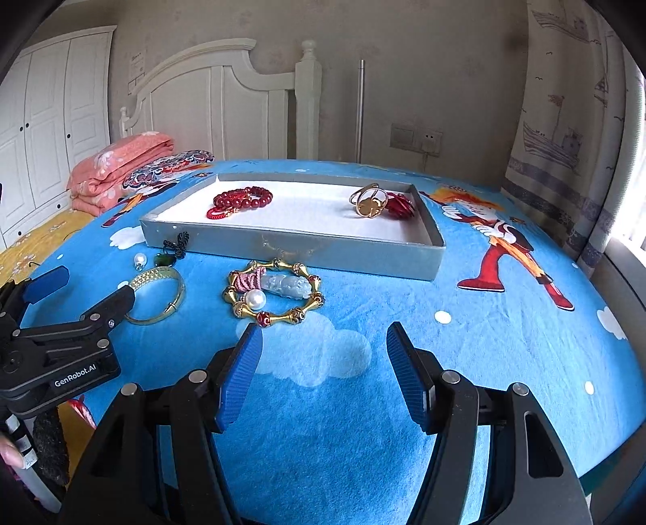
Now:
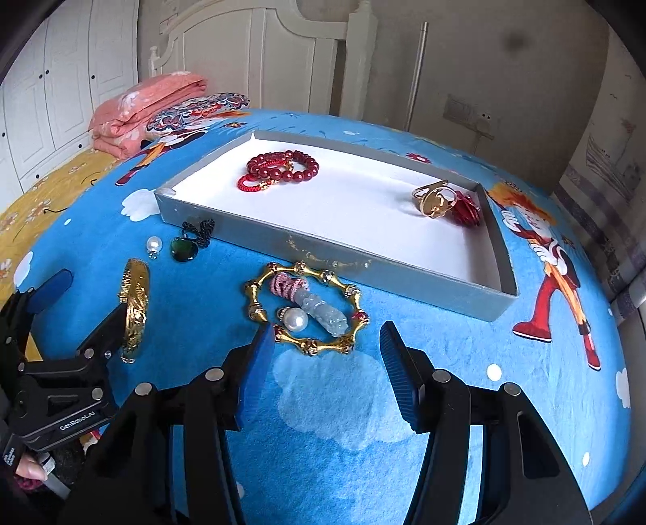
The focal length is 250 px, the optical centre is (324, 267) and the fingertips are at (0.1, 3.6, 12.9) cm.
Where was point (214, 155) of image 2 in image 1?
[186, 193]
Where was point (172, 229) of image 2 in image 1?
[154, 250]
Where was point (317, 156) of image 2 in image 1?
[271, 188]
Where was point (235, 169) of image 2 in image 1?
[203, 205]
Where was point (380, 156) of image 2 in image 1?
[324, 179]
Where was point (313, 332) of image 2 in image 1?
[270, 307]
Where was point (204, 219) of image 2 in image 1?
[180, 232]
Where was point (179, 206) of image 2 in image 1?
[160, 227]
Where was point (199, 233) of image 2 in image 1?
[177, 245]
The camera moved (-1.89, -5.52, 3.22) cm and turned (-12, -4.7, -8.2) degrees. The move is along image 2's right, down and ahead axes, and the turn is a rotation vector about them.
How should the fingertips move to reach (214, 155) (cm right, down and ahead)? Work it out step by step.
In image 1: (186, 193)
Lens distortion: large, but it has little effect on this depth
With the camera's turn undone = (186, 193) rotated by (12, 4.7, 8.2) degrees = (216, 117)
Disparity in y = 117 − 155 = -38 px
Pixels from centre = 117 − 267 = -150 px
Depth = (focal length × move down − pixels from centre × move ahead) ÷ disparity = (250 × (-5.52) − (-150) × 3.22) ÷ (-38) = (-1380 − (-483)) ÷ (-38) = -897 ÷ (-38) = 23.6 cm
Right of the camera ≈ -12.2 cm
Down from the camera ≈ -12.3 cm
Offset = (right, down, depth) − fingertips = (-12.2, -12.3, 23.6) − (0.1, 3.6, 12.9) = (-12.3, -15.9, 10.7) cm
If I closed now, would that point be between the fingertips? no
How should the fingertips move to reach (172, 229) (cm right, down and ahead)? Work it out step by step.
In image 1: (154, 250)
Lens distortion: large, but it has little effect on this depth
With the camera's turn undone = (154, 250) rotated by (12, 4.7, 8.2) degrees = (183, 175)
Disparity in y = 175 − 229 = -54 px
Pixels from centre = 175 − 267 = -92 px
Depth = (focal length × move down − pixels from centre × move ahead) ÷ disparity = (250 × (-5.52) − (-92) × 3.22) ÷ (-54) = (-1380 − (-296.24)) ÷ (-54) = -1083.76 ÷ (-54) = 20.1 cm
Right of the camera ≈ -14.3 cm
Down from the camera ≈ -3.5 cm
Offset = (right, down, depth) − fingertips = (-14.3, -3.5, 20.1) − (0.1, 3.6, 12.9) = (-14.4, -7.1, 7.2) cm
If I closed now, would that point be between the fingertips? no
